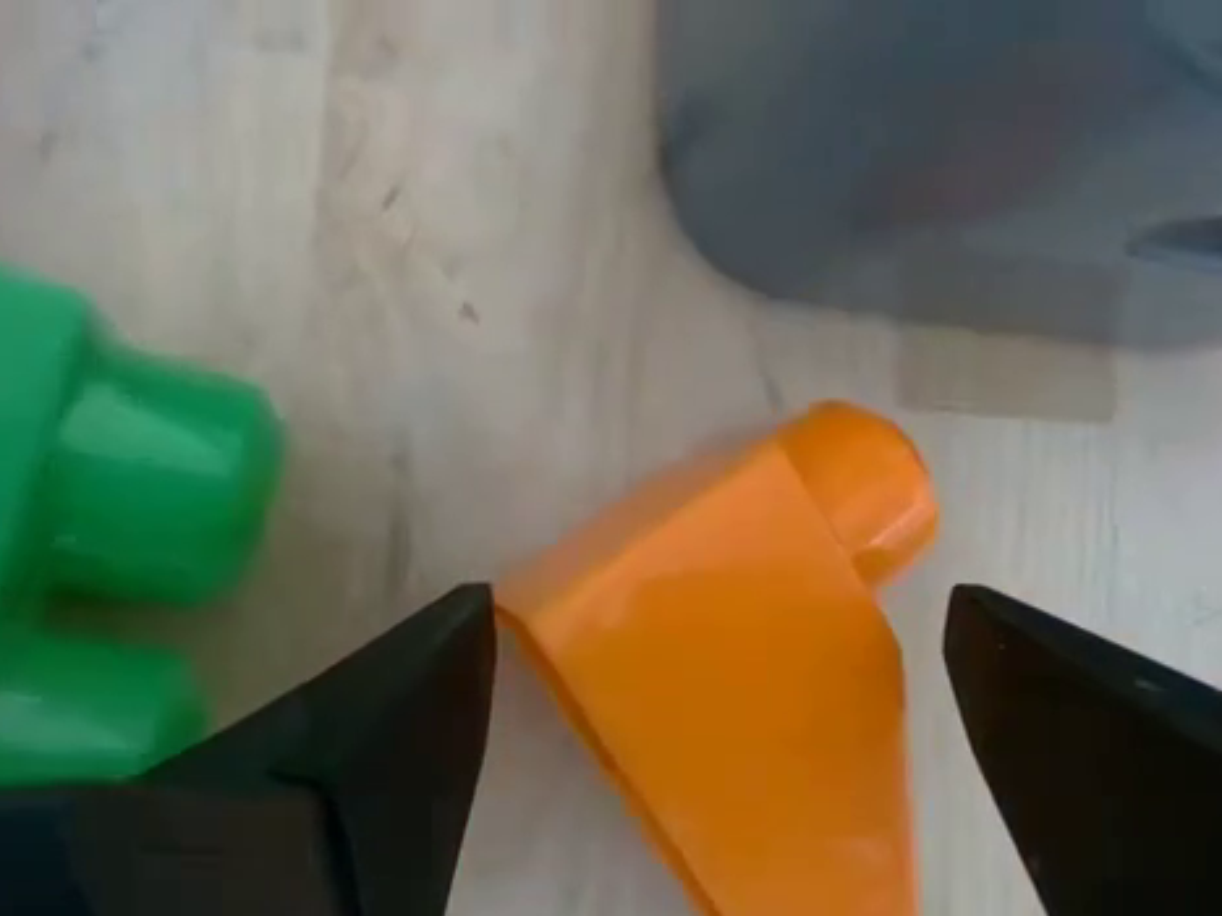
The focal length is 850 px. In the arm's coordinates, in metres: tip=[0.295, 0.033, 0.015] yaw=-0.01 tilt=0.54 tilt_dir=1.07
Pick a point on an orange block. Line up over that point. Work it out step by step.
Orange block: at (736, 652)
Where the gripper would land: (727, 617)
Offset right in the picture ≈ -0.002 m
Offset up in the picture ≈ -0.004 m
Picture right, in the arm's axes = (cos(yaw), sin(yaw)) = (cos(-0.01), sin(-0.01)) = (1.000, -0.010)
Picture up, in the arm's axes = (-sin(yaw), cos(yaw)) = (0.010, 1.000)
Move = offset right * picture right + offset up * picture up = -0.002 * (1.000, -0.010) + (-0.004) * (0.010, 1.000) = (-0.002, -0.004) m
New position = tip + move = (0.295, 0.033) + (-0.002, -0.004) = (0.293, 0.029) m
Distance to move = sqrt((-0.002)^2 + (-0.004)^2) = 0.004 m
Lined up to begin with (within 0.02 m)? 0.004 < 0.02, so yes
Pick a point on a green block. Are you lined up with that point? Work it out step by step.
Green block: at (17, 524)
Where the gripper would land: (727, 617)
Offset right in the picture ≈ -0.075 m
Offset up in the picture ≈ 0.009 m
Picture right, in the arm's axes = (cos(yaw), sin(yaw)) = (cos(-0.01), sin(-0.01)) = (1.000, -0.010)
Picture up, in the arm's axes = (-sin(yaw), cos(yaw)) = (0.010, 1.000)
Move = offset right * picture right + offset up * picture up = -0.075 * (1.000, -0.010) + 0.009 * (0.010, 1.000) = (-0.075, 0.010) m
New position = tip + move = (0.295, 0.033) + (-0.075, 0.010) = (0.220, 0.043) m
Distance to move = sqrt((-0.075)^2 + 0.010^2) = 0.076 m
Lined up (within 0.02 m)? 0.076 >= 0.02, so no
